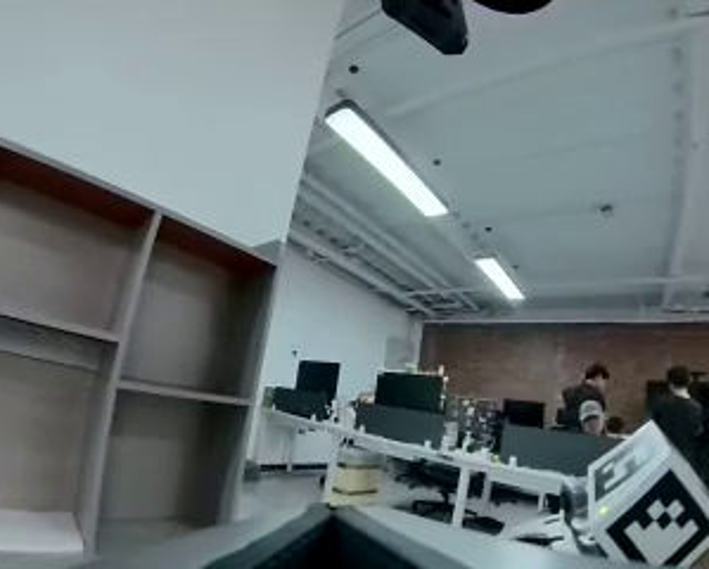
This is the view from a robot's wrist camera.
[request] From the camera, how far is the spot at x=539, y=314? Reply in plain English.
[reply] Along the camera's viewing axis, the spot at x=539, y=314 is 505.4 centimetres out.
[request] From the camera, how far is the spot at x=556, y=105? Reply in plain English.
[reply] Along the camera's viewing axis, the spot at x=556, y=105 is 205.7 centimetres out.
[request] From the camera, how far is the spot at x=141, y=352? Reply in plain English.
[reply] Along the camera's viewing axis, the spot at x=141, y=352 is 58.8 centimetres out.
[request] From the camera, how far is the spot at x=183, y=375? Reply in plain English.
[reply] Along the camera's viewing axis, the spot at x=183, y=375 is 64.8 centimetres out.
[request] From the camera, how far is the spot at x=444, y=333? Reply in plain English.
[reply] Along the camera's viewing axis, the spot at x=444, y=333 is 599.4 centimetres out.
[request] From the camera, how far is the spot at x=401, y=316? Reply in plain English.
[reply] Along the camera's viewing axis, the spot at x=401, y=316 is 582.3 centimetres out.
